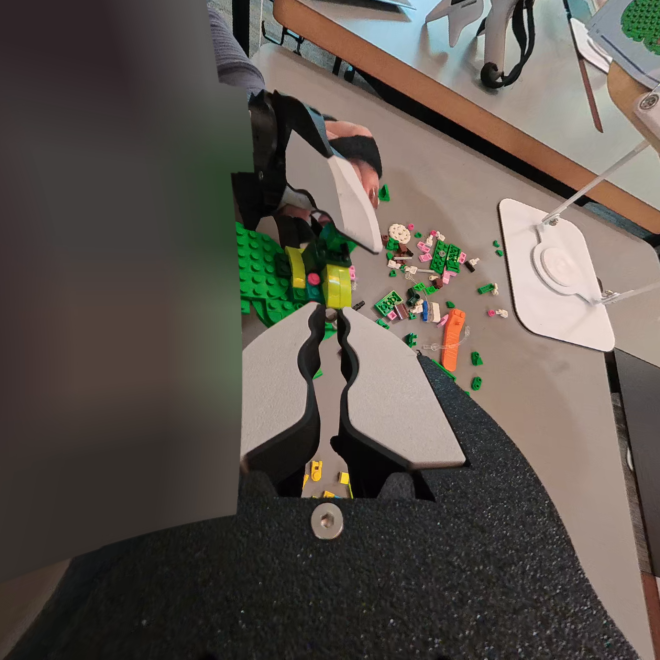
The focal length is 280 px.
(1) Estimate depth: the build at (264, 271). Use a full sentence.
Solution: The camera depth at the build at (264, 271) is 16.2 cm.
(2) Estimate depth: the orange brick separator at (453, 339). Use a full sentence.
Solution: The camera depth at the orange brick separator at (453, 339) is 30.1 cm.
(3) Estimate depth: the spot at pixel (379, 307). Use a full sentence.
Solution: The camera depth at the spot at pixel (379, 307) is 29.1 cm.
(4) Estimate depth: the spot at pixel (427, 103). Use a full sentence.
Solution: The camera depth at the spot at pixel (427, 103) is 42.1 cm.
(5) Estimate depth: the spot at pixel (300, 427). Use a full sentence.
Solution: The camera depth at the spot at pixel (300, 427) is 7.0 cm.
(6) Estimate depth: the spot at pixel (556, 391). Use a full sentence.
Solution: The camera depth at the spot at pixel (556, 391) is 32.5 cm.
